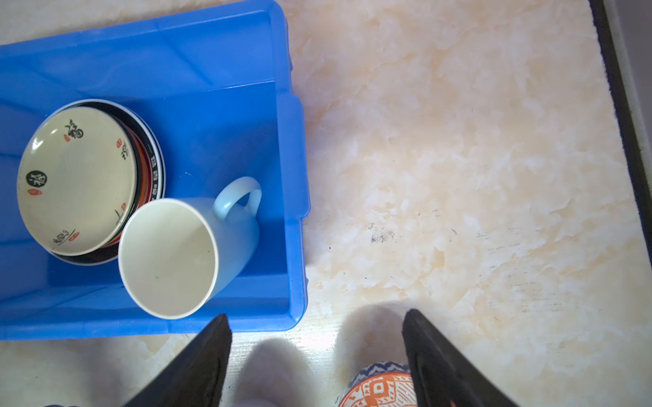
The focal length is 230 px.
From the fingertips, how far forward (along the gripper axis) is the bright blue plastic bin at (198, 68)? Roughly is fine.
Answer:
22 cm
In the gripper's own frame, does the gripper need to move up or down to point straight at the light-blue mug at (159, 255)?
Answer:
down
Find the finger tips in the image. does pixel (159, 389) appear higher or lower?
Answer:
lower
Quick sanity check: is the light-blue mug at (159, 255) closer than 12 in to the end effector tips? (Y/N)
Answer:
Y
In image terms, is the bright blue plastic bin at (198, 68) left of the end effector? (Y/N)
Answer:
Y
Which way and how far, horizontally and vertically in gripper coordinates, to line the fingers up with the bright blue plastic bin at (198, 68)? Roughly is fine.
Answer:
13 cm left and 9 cm up
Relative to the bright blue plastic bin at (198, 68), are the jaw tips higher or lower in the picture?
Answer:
lower
